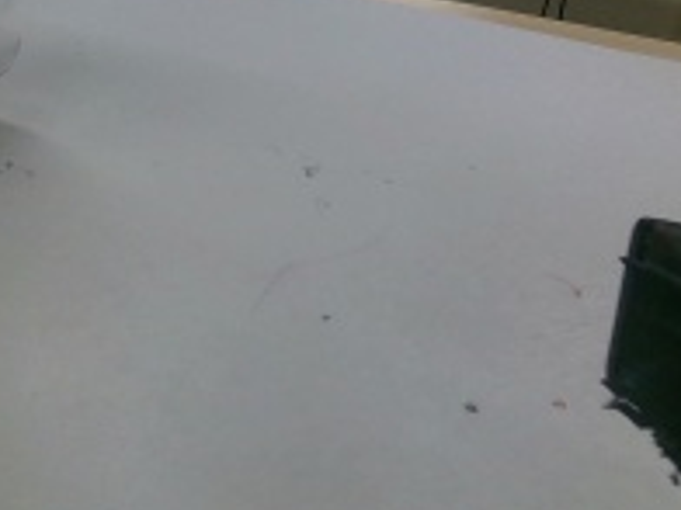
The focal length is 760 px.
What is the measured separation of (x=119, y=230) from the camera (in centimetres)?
24.5

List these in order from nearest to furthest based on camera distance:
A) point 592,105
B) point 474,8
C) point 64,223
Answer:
point 64,223
point 592,105
point 474,8

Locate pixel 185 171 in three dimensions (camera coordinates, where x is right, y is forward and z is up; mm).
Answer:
(-59, 283, 32)

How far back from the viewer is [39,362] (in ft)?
0.622

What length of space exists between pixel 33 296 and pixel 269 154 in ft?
0.394

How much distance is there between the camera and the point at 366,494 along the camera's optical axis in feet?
0.559

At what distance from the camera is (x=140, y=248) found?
0.237 metres

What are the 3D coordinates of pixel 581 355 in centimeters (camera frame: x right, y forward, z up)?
(6.3, 22.0, -2.6)

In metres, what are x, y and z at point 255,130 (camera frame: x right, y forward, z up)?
(-0.037, 0.319, 0.053)

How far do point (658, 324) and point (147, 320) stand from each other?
14.5cm

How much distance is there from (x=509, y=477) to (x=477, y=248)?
0.308ft

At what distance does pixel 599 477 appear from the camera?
18.4 cm

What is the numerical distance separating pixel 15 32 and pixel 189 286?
131mm

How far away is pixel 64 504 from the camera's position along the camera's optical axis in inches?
6.13

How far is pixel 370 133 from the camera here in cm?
32.5

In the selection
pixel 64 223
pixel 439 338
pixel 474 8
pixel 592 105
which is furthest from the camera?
pixel 474 8

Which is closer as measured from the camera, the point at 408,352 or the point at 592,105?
the point at 408,352

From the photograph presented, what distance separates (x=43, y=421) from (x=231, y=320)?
0.060m

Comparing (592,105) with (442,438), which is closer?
(442,438)

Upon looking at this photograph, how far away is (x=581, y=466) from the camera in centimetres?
18.7

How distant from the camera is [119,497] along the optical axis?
0.160m

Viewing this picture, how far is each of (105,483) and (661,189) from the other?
0.771 ft

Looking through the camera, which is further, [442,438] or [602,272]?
[602,272]
